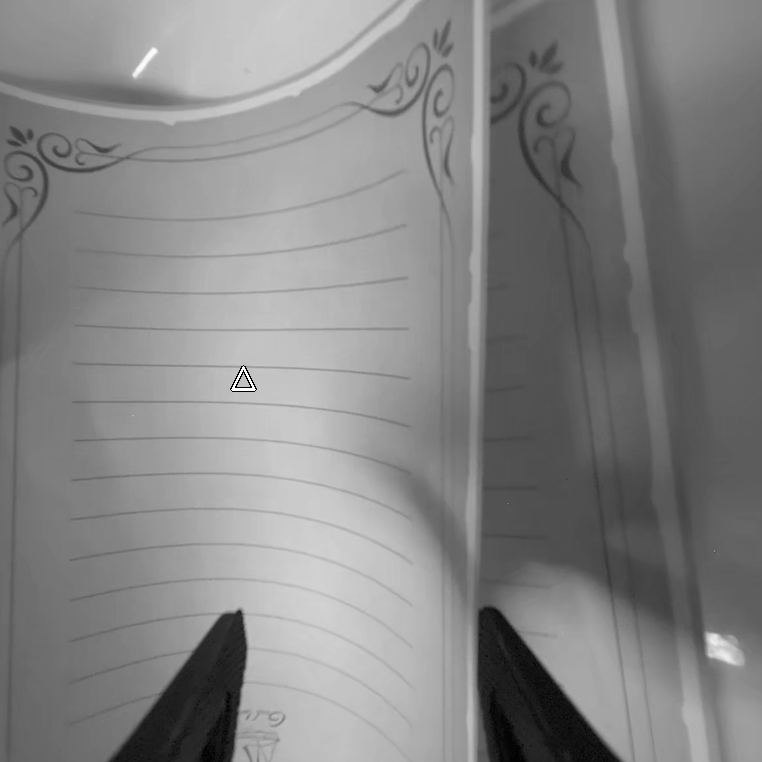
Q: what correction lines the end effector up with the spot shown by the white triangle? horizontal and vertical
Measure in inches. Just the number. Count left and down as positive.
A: (+1.4, -1.0)
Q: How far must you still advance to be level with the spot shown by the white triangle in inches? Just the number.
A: 2.7
